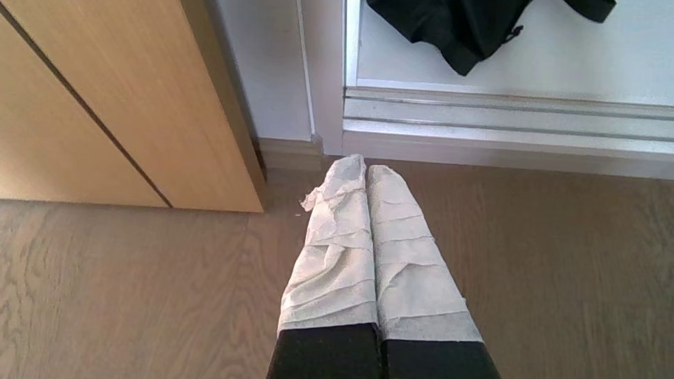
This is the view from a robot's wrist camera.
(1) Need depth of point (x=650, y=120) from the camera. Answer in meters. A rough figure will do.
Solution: roughly 0.74 meters
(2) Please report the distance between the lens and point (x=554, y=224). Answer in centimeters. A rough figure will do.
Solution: roughly 74 centimeters
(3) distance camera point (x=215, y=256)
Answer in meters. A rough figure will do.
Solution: roughly 0.71 meters
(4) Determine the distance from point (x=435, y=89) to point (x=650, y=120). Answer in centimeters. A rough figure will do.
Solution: roughly 34 centimeters
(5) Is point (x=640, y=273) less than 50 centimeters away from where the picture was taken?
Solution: no
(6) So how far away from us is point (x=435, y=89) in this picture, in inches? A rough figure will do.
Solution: roughly 30 inches
